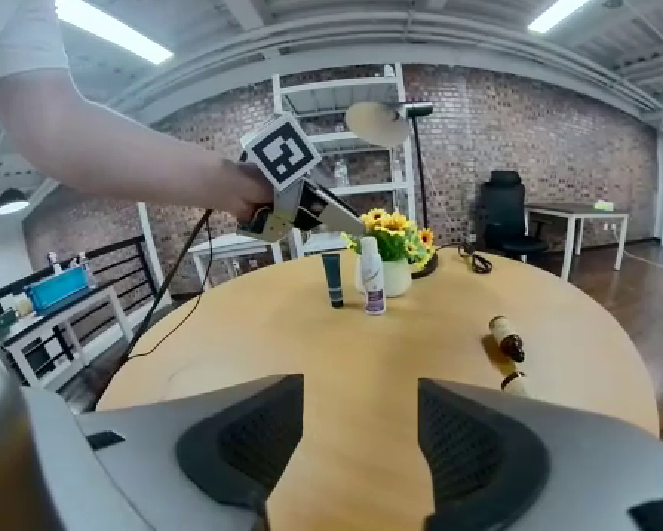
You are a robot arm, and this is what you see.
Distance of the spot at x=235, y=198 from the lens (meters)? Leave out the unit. 0.27
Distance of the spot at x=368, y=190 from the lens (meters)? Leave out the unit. 1.66
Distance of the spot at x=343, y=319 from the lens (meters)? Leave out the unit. 0.41
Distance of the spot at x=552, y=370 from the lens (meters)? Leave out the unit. 0.18
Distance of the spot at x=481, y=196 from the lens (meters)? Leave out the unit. 2.01
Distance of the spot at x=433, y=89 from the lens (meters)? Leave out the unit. 1.89
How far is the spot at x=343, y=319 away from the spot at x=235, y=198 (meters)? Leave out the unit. 0.27
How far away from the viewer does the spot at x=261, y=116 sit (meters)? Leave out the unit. 2.18
